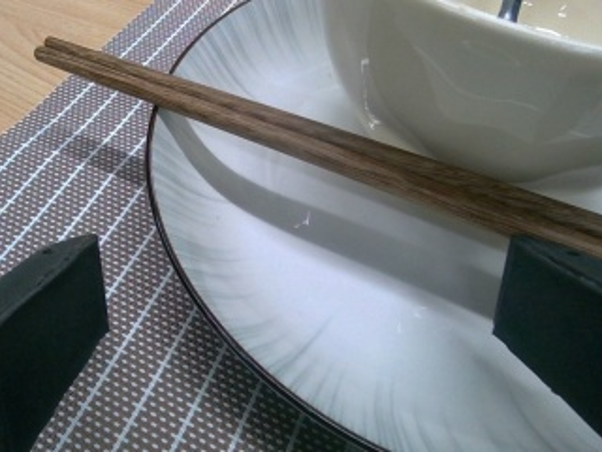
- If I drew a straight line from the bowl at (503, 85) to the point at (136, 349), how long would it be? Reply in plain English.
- The distance of the bowl at (503, 85) from the point at (136, 349) is about 10.5 centimeters.
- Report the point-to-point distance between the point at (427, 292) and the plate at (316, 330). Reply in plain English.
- The plate at (316, 330) lies at a distance from the point at (427, 292) of about 3.4 centimeters.
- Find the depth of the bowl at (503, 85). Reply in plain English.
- Along the camera's viewing axis, the bowl at (503, 85) is 7.5 centimeters out.
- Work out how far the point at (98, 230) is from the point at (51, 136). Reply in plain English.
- A string stretched from the point at (98, 230) to the point at (51, 136) would measure 5.1 centimeters.
